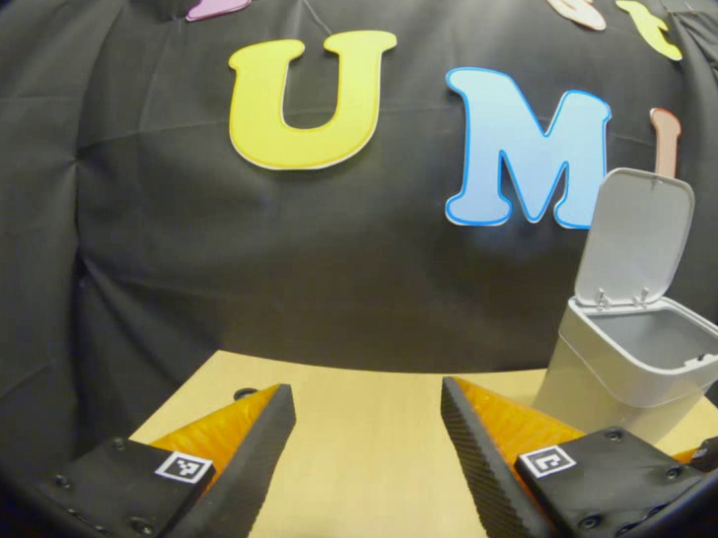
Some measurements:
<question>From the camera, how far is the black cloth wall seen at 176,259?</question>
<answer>about 61.6 centimeters</answer>
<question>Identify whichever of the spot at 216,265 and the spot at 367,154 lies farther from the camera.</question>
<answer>the spot at 216,265</answer>
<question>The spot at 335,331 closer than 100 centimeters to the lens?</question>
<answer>yes</answer>
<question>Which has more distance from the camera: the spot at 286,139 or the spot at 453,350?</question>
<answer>the spot at 453,350</answer>
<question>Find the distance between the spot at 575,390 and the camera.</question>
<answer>about 29.6 centimeters</answer>
